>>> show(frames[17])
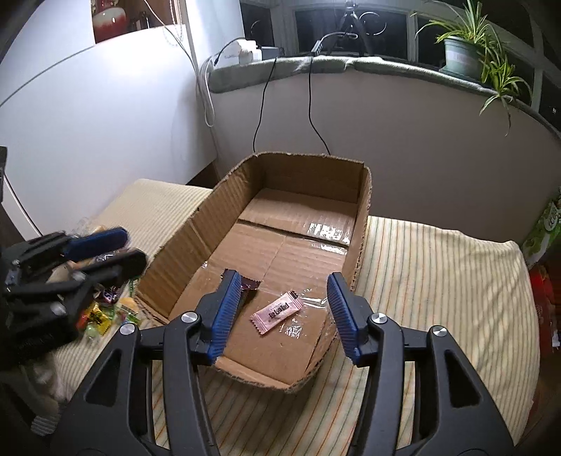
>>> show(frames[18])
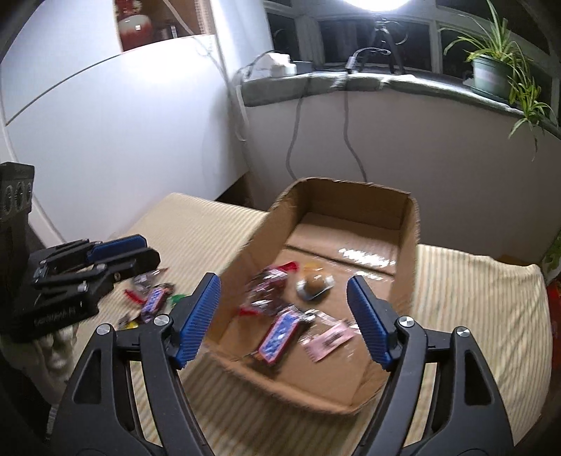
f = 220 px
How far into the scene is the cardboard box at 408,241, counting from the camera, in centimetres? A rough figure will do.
22cm
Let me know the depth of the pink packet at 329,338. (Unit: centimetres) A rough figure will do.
18cm
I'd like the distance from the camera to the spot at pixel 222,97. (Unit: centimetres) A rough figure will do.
57cm
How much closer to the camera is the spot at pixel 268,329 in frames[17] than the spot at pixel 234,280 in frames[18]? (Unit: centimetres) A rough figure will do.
5cm
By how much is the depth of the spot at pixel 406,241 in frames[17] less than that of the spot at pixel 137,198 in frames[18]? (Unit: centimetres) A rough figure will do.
21cm
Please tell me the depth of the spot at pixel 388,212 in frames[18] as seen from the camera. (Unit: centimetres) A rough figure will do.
27cm
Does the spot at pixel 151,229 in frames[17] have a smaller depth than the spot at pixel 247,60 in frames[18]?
Yes
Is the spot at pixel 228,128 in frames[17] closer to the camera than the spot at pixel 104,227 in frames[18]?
No
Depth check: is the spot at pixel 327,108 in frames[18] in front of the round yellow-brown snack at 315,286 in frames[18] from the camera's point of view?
No
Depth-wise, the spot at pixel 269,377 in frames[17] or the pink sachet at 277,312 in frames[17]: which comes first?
The spot at pixel 269,377 in frames[17]
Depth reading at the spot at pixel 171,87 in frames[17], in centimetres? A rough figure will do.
47cm
